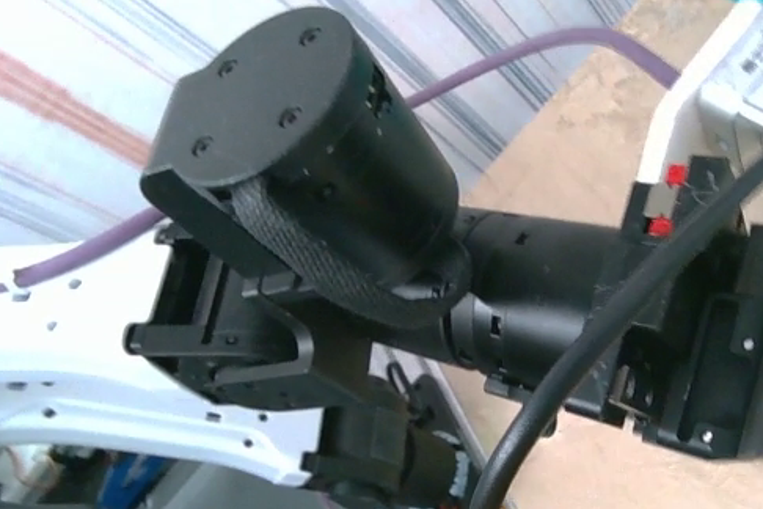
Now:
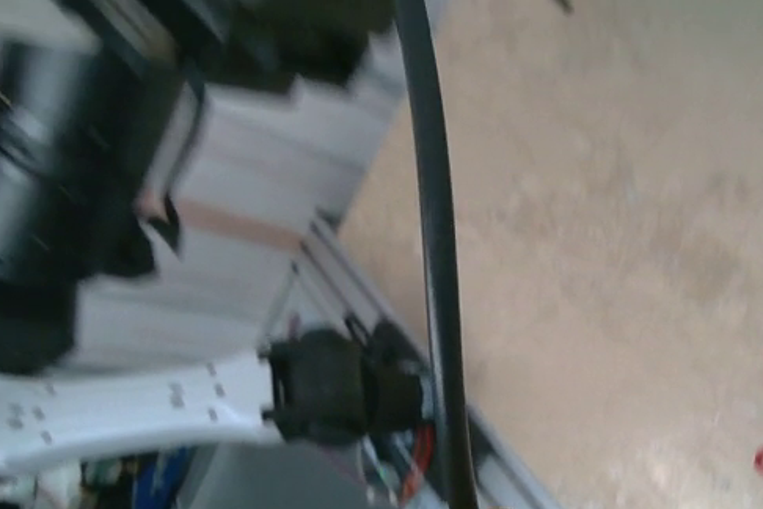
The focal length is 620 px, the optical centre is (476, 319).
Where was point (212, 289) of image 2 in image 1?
hidden
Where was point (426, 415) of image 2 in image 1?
[455, 493]
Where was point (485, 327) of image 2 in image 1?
hidden
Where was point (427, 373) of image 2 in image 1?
[466, 447]
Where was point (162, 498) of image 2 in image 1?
[132, 494]
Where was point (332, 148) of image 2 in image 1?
hidden
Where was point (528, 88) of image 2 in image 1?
hidden
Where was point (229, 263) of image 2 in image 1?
hidden
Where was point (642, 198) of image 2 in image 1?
hidden
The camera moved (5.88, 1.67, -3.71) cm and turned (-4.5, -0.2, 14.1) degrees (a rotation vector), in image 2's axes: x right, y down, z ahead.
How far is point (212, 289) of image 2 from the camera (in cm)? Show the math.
Match in image 1: hidden, so can't triangulate
Depth ≈ 75.6 cm
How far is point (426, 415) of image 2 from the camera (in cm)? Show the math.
Match in image 1: (455, 493)
Lens distortion: small
Without the rotation = (455, 493) rotated by (4.5, 0.2, -14.1) degrees = (494, 442)
Disparity in x = 494 - 426 = 68 px
Pixels from centre = 494 - 476 = 18 px
Depth = (focal length · move right - pixels from centre · move ahead) / disparity = (620 · 5.88 - 18 · (-3.71)) / 68 = (3645.6 - (-66.78)) / 68 = 3712.38 / 68 = 54.6 cm
